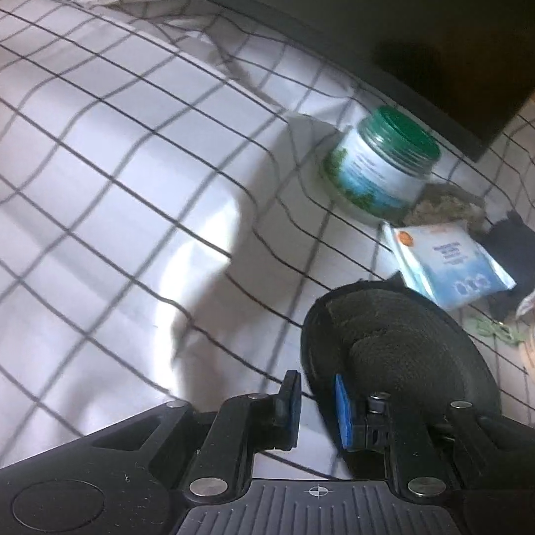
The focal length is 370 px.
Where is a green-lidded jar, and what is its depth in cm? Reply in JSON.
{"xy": [380, 165], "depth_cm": 26.7}
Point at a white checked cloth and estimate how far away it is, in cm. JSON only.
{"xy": [133, 236], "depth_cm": 17.7}
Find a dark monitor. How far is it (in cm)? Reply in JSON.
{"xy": [460, 42], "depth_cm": 24.1}
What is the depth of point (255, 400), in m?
0.096
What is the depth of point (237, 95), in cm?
23.6
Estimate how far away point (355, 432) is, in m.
0.099
